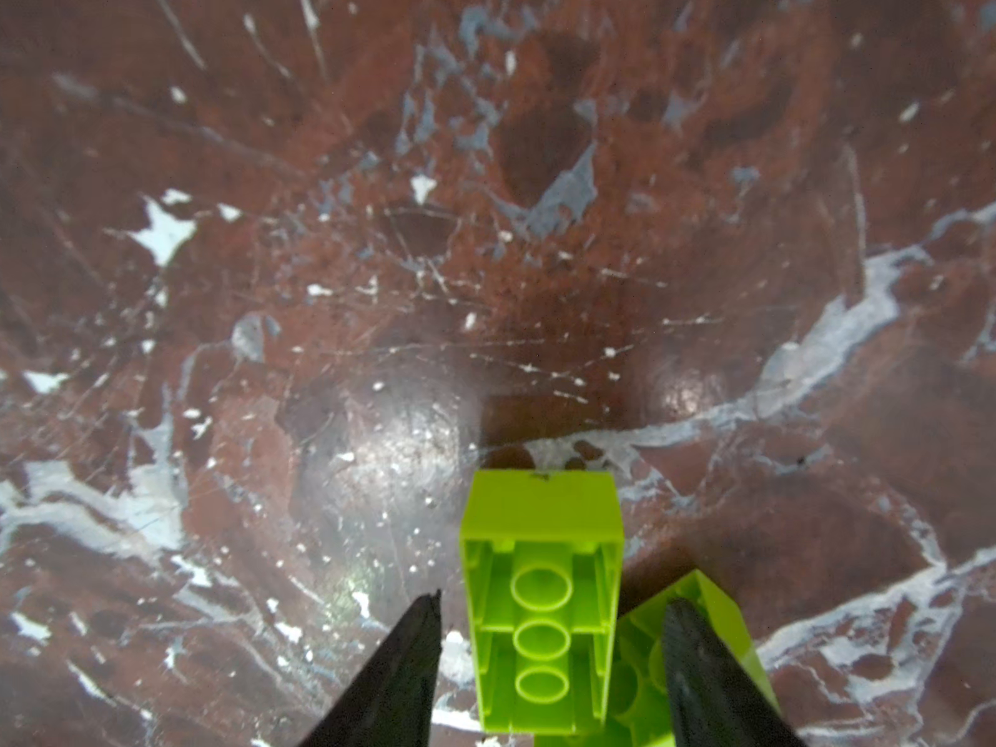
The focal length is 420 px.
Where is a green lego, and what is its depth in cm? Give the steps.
Pixel: (542, 524)
Opposite edges: (467, 601), (617, 604)
Span in pixels = √((617 − 467)² + (604 − 601)²) = 150 px
Physical span ≈ 3.1 cm
Distance from the camera = focal length × physical span / span in pixels = 420 × 3.1 / 150 = 8.7 cm
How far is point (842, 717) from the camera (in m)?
0.142
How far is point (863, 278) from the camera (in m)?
0.082
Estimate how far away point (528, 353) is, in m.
0.090
